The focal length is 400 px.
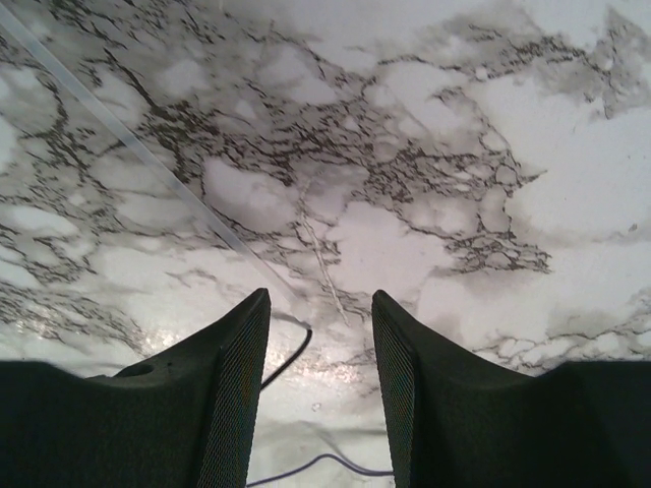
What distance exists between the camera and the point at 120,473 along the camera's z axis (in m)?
0.05

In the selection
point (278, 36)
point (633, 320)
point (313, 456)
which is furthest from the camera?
point (633, 320)

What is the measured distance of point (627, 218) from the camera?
0.22 meters

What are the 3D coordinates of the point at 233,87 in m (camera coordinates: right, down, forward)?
(-0.033, -0.056, 0.142)

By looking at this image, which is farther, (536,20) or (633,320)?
(633,320)

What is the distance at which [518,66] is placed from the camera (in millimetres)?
168

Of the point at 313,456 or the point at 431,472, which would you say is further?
the point at 313,456

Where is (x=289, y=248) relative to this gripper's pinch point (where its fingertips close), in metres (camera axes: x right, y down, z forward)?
(-0.009, -0.017, 0.020)

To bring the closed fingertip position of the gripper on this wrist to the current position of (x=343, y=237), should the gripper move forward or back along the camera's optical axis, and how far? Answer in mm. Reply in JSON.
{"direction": "forward", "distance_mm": 25}

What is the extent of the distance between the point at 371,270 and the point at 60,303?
5.06 inches

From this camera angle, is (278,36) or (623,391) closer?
(623,391)

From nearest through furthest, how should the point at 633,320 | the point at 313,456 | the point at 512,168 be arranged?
the point at 512,168 → the point at 313,456 → the point at 633,320

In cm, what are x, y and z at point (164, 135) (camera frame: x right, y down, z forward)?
(-5.7, -3.9, 14.2)

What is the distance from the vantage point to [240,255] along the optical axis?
16.5 centimetres

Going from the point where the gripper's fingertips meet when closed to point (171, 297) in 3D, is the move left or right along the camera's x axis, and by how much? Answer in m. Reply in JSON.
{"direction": "left", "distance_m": 0.057}

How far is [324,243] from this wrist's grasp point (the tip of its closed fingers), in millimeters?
31

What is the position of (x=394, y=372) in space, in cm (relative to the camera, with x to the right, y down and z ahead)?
(1.7, 3.1, 9.8)

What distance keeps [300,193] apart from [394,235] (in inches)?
1.90

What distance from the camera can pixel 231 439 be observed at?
0.284 ft

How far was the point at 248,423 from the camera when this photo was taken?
4.18 inches

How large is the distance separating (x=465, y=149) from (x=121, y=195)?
0.14m

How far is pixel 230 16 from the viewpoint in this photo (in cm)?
13.4

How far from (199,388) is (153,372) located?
0.038 ft

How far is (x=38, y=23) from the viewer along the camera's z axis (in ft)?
0.40

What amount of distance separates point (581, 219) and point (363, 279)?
0.12 m

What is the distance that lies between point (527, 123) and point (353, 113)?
3.30 inches

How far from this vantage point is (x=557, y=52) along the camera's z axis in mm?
171
